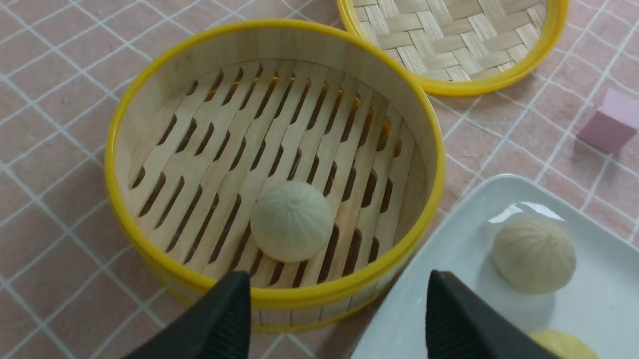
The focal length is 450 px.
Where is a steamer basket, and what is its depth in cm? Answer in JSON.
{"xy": [273, 102], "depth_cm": 35.8}
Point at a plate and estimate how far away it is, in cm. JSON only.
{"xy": [591, 309], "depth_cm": 31.4}
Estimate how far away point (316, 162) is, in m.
0.34
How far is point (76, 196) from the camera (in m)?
0.33
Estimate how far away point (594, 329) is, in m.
0.31
